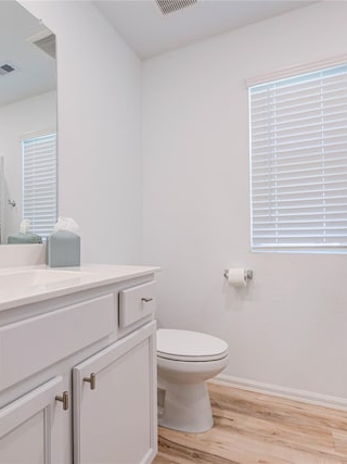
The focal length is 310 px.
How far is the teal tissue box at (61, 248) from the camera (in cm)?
138.1
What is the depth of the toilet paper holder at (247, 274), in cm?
202.9
